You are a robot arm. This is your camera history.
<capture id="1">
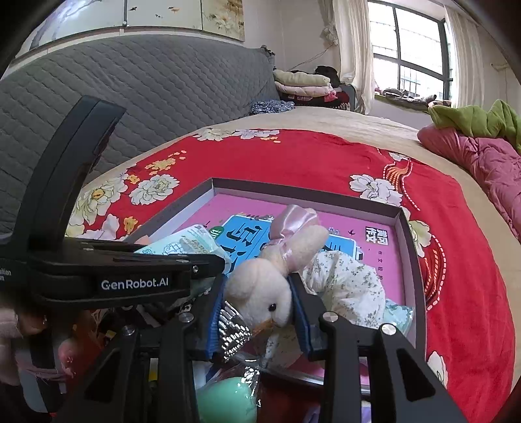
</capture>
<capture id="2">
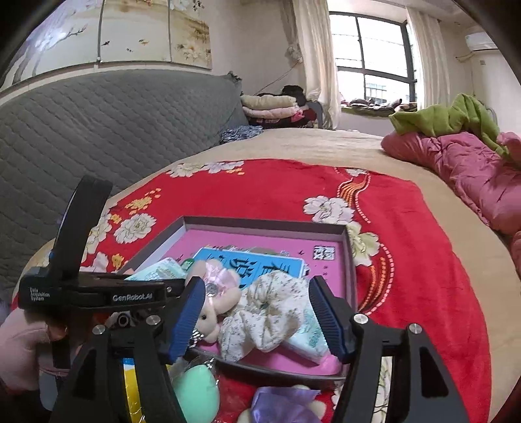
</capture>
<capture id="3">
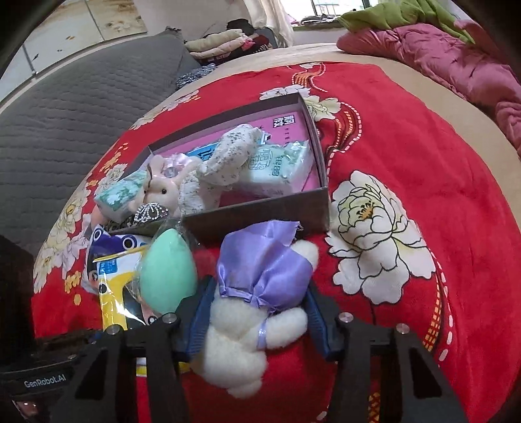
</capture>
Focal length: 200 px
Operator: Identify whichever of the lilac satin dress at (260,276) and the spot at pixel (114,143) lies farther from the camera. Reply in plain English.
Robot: The spot at pixel (114,143) is deeper.
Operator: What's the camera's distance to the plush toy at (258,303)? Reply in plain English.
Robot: Maybe 90 millimetres.
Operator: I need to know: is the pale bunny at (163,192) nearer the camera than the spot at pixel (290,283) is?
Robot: no
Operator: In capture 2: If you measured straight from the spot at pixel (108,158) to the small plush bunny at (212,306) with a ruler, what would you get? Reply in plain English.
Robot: Roughly 736 millimetres in a straight line.
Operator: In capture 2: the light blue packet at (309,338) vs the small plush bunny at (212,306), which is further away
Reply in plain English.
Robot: I think the small plush bunny.
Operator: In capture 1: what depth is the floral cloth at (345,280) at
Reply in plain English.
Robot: About 123 millimetres.
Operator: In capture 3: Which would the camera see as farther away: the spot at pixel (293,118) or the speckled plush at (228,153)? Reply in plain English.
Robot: Farther: the spot at pixel (293,118)
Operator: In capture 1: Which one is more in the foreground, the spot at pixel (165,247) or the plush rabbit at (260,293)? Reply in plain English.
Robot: The plush rabbit at (260,293) is closer.
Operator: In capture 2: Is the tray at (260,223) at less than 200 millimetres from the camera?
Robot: no
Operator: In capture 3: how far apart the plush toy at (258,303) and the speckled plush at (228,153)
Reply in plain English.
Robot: Somewhere around 90 millimetres.
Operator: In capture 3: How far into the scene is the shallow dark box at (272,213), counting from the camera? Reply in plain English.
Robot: Looks like 127 millimetres.
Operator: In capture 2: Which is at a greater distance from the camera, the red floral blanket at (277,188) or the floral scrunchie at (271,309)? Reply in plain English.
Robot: The red floral blanket is further.
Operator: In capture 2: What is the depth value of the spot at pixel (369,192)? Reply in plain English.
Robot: Somewhere near 421 millimetres.
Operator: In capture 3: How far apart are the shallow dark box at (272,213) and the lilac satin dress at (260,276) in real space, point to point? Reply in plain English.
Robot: They're about 47 millimetres apart.
